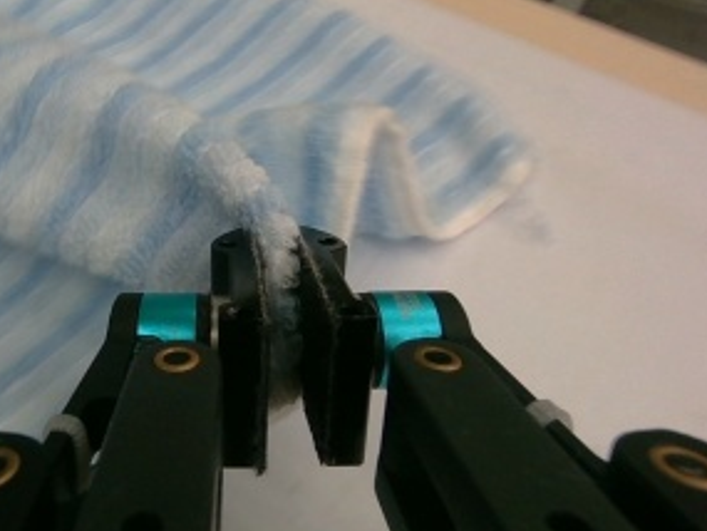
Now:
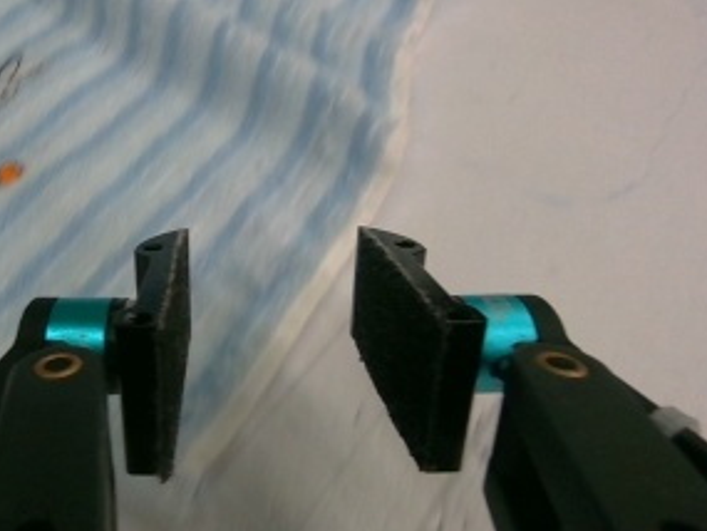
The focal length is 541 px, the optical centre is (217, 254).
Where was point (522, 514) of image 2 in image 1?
on the gripper
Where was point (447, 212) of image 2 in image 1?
out of view
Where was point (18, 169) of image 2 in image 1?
out of view
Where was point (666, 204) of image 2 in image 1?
out of view
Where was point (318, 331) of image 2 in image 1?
out of view
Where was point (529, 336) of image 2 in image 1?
on the gripper
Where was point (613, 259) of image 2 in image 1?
out of view
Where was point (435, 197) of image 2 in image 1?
out of view
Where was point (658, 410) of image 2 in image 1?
on the gripper
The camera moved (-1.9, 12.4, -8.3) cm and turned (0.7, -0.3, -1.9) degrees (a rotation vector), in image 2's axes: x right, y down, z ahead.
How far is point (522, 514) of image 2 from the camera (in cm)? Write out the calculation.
In image 1: it moves with the camera, so can't triangulate
Estimated depth ≈ 6.6 cm
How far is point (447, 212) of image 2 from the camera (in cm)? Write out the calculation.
In image 1: out of view, so can't triangulate
Estimated depth ≈ 16.2 cm
